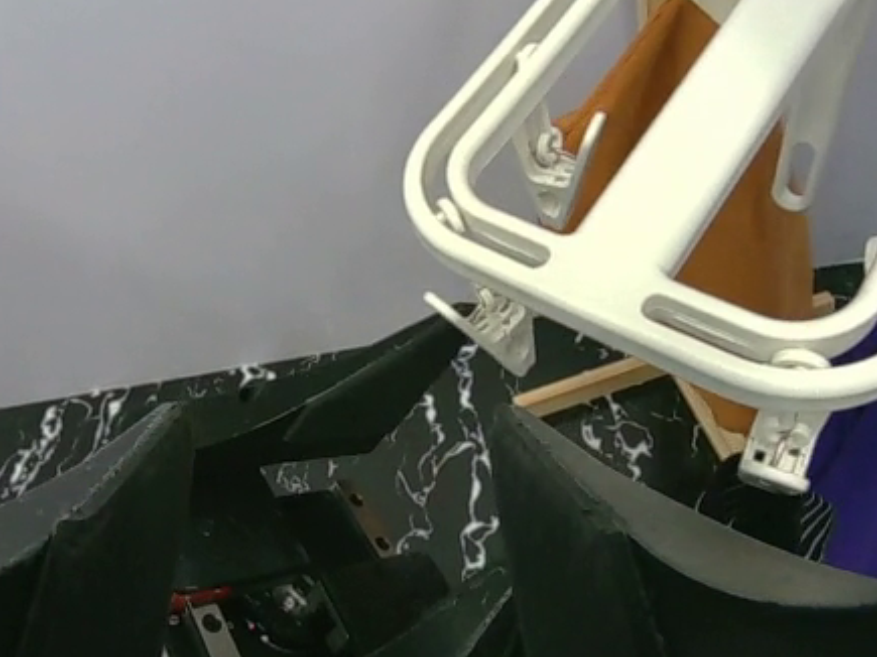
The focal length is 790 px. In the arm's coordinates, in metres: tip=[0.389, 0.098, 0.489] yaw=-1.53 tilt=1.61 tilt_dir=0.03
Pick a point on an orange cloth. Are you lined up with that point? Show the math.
Orange cloth: at (750, 260)
Where the gripper would land if lowered vertically: (448, 609)
Gap right in the picture ≈ 0.153 m
Gap up in the picture ≈ 0.209 m
Picture right, in the arm's axes = (cos(yaw), sin(yaw)) = (cos(-1.53), sin(-1.53)) = (0.041, -0.999)
Picture up, in the arm's axes = (-sin(yaw), cos(yaw)) = (0.999, 0.041)
Move = gap right × picture right + gap up × picture up = 0.153 × (0.041, -0.999) + 0.209 × (0.999, 0.041) = (0.215, -0.144) m
Target = tip + move = (0.389, 0.098) + (0.215, -0.144) = (0.604, -0.046) m
Length of the move = √(0.215² + (-0.144)²) = 0.259 m
Lined up (within 0.02 m)? 0.259 ≥ 0.02, so no
